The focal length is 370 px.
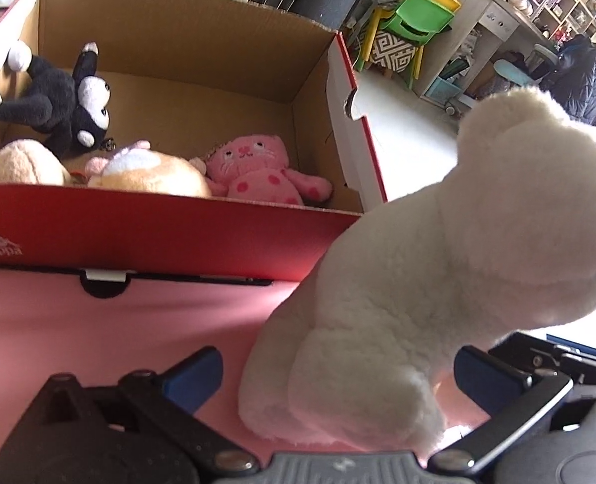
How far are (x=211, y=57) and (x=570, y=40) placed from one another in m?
1.84

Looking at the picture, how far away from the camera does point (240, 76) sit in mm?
386

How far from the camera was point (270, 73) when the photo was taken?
1.271ft

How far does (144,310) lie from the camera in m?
0.26

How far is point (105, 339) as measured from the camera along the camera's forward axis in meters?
0.23

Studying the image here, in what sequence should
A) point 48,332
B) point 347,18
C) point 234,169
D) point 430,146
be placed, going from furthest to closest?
point 347,18, point 430,146, point 234,169, point 48,332

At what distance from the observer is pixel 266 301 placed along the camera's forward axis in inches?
12.01

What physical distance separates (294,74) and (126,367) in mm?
339

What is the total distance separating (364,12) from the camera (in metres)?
1.59

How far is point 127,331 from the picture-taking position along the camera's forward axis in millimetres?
242

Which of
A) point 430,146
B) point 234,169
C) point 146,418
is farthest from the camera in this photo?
point 430,146

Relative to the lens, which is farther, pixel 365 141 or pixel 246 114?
pixel 246 114

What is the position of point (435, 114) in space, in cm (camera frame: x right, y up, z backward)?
(68.5, 66.3, -173.7)

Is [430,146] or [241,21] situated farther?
[430,146]

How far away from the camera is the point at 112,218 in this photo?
19.9 centimetres

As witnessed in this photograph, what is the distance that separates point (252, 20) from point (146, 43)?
0.11 m

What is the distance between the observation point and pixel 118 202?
0.607ft

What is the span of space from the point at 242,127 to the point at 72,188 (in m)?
0.25

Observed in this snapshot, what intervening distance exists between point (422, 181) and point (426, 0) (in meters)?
0.94

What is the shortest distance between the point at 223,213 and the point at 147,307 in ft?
0.35

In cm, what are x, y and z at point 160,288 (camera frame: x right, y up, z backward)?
(-10.7, -3.5, -27.4)

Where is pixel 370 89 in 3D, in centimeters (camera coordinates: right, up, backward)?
(30.6, 68.3, -154.3)

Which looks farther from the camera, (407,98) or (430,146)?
(407,98)
